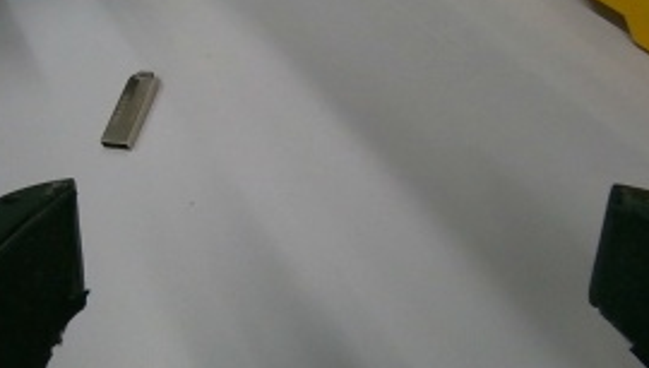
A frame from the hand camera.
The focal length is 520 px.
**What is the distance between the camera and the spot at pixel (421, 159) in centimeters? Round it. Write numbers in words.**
nineteen centimetres

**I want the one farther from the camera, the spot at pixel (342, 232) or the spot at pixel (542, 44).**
the spot at pixel (542, 44)

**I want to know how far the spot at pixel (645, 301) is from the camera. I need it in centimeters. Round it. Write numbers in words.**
eight centimetres

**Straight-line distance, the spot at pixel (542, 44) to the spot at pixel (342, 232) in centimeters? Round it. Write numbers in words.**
twelve centimetres

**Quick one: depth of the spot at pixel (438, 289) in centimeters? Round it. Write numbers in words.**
seventeen centimetres

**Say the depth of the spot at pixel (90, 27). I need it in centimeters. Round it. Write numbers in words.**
twenty-four centimetres

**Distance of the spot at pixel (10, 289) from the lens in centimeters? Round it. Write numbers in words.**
six centimetres

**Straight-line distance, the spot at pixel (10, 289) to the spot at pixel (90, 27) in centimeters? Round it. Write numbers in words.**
twenty-one centimetres

